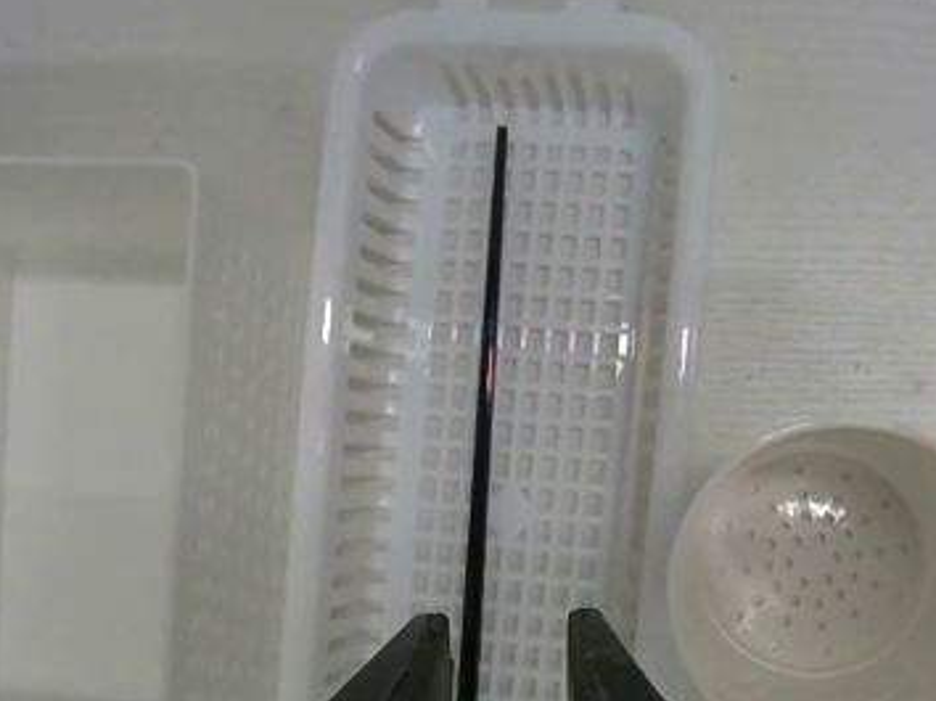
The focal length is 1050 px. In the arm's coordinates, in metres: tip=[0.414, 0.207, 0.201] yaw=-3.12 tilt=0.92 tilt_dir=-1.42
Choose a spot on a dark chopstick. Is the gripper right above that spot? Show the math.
Dark chopstick: pixel (490, 313)
Spot straight below the gripper: (620, 584)
Gap right in the image ≈ -0.036 m
Gap up in the image ≈ 0.081 m
Image right, in the arm's axes = (cos(yaw), sin(yaw)) = (cos(-3.12), sin(-3.12)) = (-1.000, -0.022)
Image up, in the arm's axes = (-sin(yaw), cos(yaw)) = (0.022, -1.000)
Move = gap right * image right + gap up * image up = -0.036 * (-1.000, -0.022) + 0.081 * (0.022, -1.000) = (0.038, -0.080) m
Goal = tip + move = (0.414, 0.207) + (0.038, -0.080) = (0.452, 0.127) m
Length of the move = sqrt(0.038^2 + (-0.080)^2) = 0.089 m
Lined up (within 0.02 m)? 0.089 >= 0.02, so no
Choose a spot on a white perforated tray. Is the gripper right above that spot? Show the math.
White perforated tray: pixel (601, 93)
Spot straight below the gripper: (620, 584)
Gap right in the image ≈ -0.001 m
Gap up in the image ≈ 0.140 m
Image right, in the arm's axes = (cos(yaw), sin(yaw)) = (cos(-3.12), sin(-3.12)) = (-1.000, -0.022)
Image up, in the arm's axes = (-sin(yaw), cos(yaw)) = (0.022, -1.000)
Move = gap right * image right + gap up * image up = -0.001 * (-1.000, -0.022) + 0.140 * (0.022, -1.000) = (0.004, -0.140) m
Goal = tip + move = (0.414, 0.207) + (0.004, -0.140) = (0.418, 0.067) m
Length of the move = sqrt(0.004^2 + (-0.140)^2) = 0.140 m
Lined up (within 0.02 m)? 0.140 >= 0.02, so no
